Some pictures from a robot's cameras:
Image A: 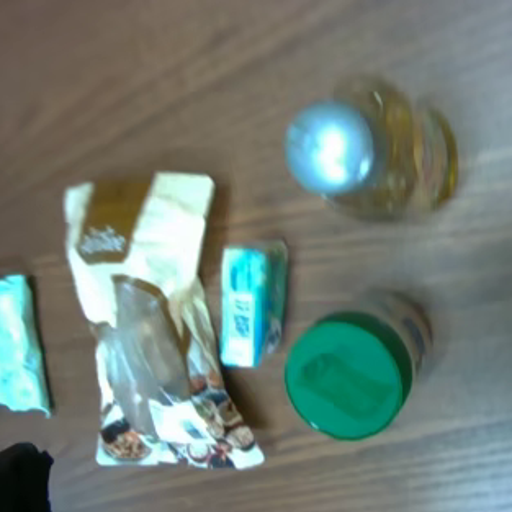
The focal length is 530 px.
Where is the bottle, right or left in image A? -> Right.
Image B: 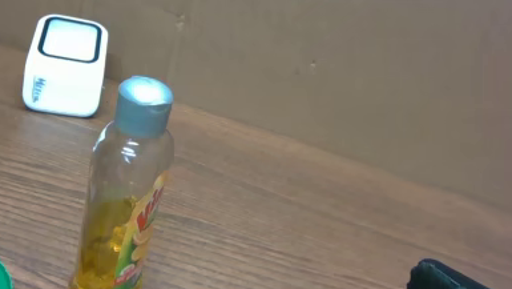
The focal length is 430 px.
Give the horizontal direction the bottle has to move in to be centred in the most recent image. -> Right.
